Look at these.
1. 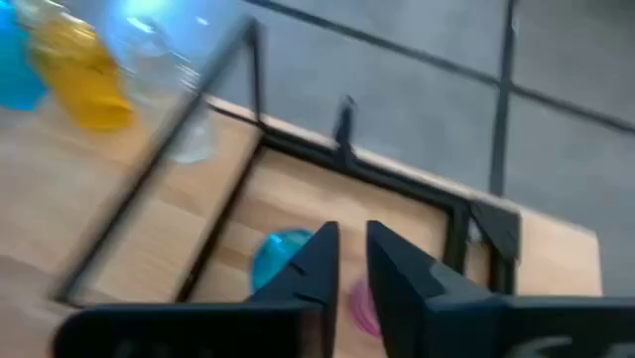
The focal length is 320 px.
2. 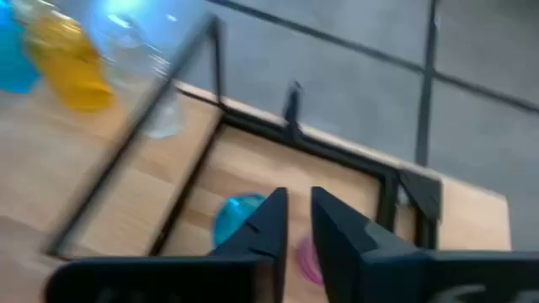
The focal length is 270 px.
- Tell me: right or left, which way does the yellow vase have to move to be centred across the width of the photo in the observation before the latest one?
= right
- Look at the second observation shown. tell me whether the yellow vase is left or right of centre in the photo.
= left
